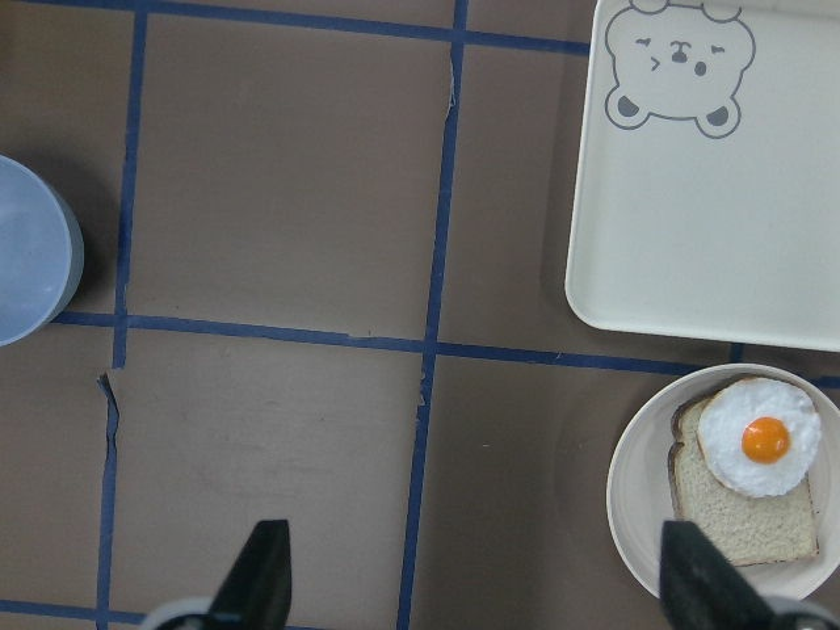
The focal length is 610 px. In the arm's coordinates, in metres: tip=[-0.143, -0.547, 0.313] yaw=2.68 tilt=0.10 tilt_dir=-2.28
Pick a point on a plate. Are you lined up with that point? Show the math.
Plate: at (637, 507)
Where the gripper would land: (433, 384)
Error right in the image ≈ 0.158 m
Error up in the image ≈ -0.099 m
Image right, in the arm's axes = (cos(yaw), sin(yaw)) = (cos(2.68), sin(2.68)) = (-0.895, 0.445)
Image up, in the arm's axes = (-sin(yaw), cos(yaw)) = (-0.445, -0.895)
Move = error right × image right + error up × image up = 0.158 × (-0.895, 0.445) + (-0.099) × (-0.445, -0.895) = (-0.097, 0.159) m
Target = tip + move = (-0.143, -0.547) + (-0.097, 0.159) = (-0.240, -0.388) m
Length of the move = √((-0.097)² + 0.159²) = 0.186 m
Lined up (within 0.02 m)? 0.186 ≥ 0.02, so no
